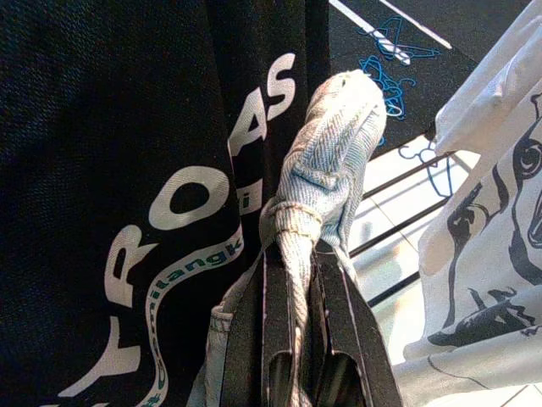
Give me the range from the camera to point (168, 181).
0.142 m

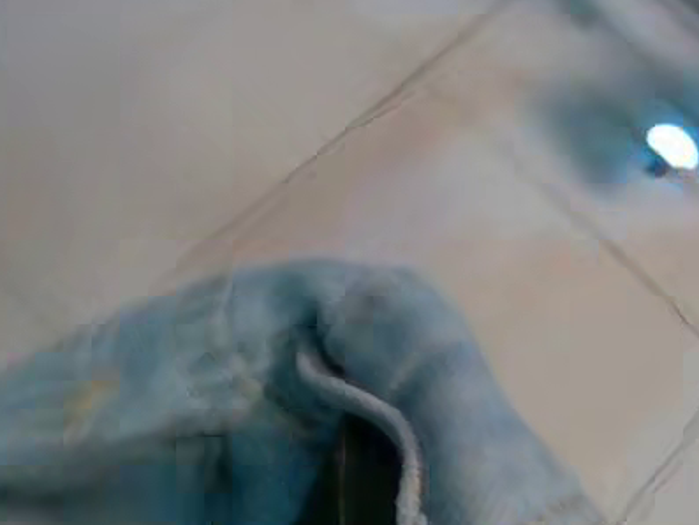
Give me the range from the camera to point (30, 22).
0.860 m

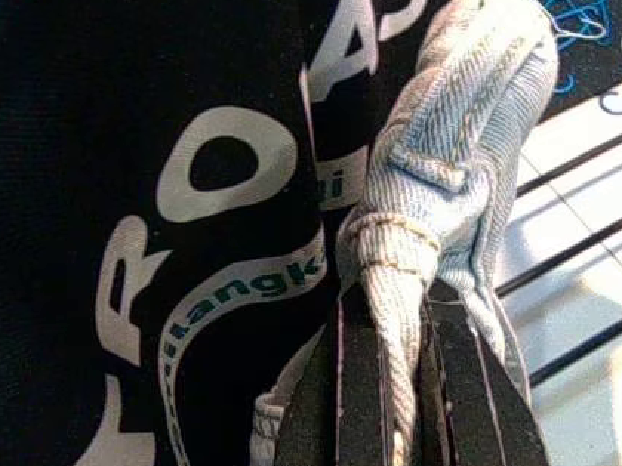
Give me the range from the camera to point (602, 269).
0.843 m

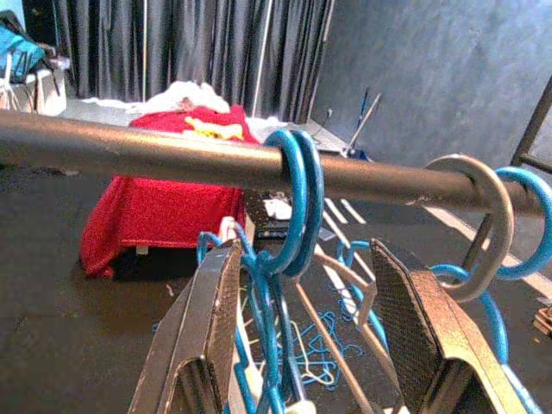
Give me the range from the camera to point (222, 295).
0.083 m

